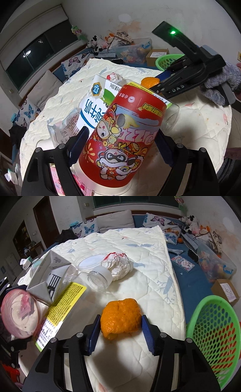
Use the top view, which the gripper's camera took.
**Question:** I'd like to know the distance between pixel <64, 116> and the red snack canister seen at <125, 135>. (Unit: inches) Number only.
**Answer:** 11.4

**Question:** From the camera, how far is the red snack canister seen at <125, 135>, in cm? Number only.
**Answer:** 8.0

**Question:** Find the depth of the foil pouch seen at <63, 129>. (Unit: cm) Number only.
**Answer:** 15.5

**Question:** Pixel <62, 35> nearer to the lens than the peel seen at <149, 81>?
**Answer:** no

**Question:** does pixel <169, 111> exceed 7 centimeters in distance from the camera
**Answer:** yes

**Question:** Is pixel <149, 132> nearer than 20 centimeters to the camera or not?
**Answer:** yes

